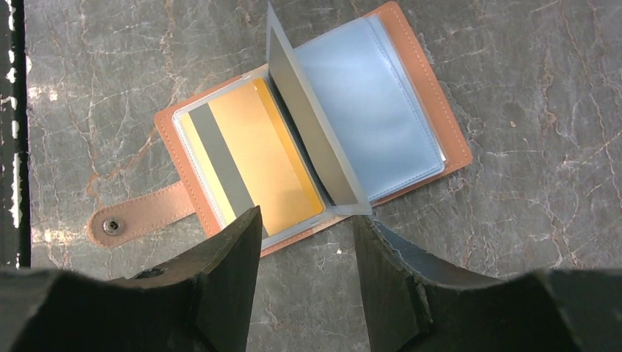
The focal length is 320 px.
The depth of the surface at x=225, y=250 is 91 mm.
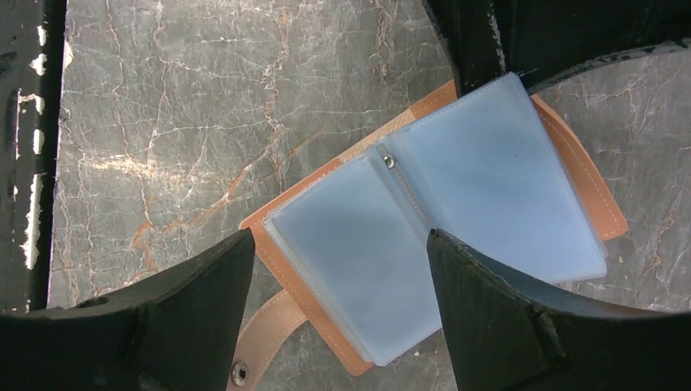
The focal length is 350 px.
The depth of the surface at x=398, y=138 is 158 mm.
